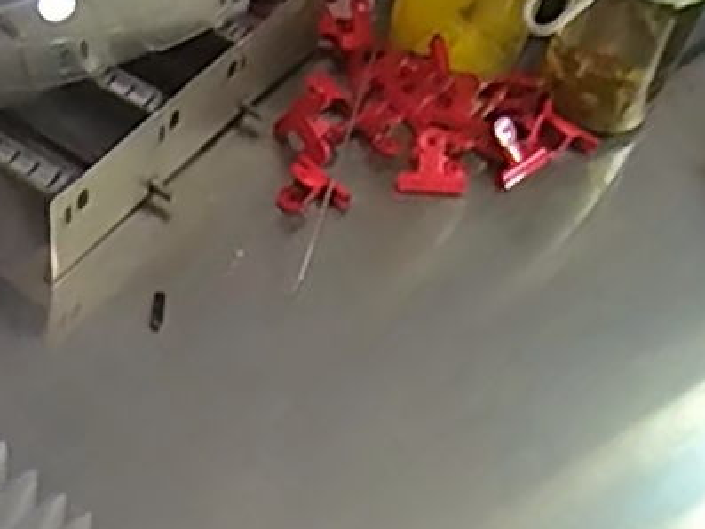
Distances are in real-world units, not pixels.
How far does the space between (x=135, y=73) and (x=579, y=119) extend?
0.268 metres

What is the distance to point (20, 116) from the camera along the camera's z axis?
63.9 centimetres

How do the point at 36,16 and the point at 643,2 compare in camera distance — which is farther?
the point at 643,2

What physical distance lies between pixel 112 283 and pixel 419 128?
0.195 m

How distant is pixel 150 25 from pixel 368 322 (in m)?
0.263

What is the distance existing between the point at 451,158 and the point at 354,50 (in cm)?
10.1

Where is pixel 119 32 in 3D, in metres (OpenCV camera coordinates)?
(-0.118, -0.118, 0.548)

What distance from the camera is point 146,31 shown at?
55.9cm

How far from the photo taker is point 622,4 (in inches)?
24.60

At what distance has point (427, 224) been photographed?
716 mm

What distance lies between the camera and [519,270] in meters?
0.755

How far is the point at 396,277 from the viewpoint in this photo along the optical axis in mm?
735

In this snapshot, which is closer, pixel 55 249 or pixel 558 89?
pixel 55 249

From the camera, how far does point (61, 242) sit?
1.697 feet

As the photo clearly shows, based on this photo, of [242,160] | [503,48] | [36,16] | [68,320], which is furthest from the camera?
[503,48]

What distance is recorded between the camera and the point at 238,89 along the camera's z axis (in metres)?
0.620

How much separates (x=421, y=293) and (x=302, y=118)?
0.190 metres

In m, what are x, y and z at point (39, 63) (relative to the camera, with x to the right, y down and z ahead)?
(-0.150, -0.098, 0.516)

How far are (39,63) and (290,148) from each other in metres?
0.170

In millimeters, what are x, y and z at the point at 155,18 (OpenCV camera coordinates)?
(-101, -126, 555)

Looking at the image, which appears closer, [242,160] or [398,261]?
[242,160]

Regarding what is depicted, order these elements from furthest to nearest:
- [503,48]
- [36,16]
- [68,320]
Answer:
[503,48] → [68,320] → [36,16]

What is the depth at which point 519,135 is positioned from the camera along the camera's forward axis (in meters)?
0.663
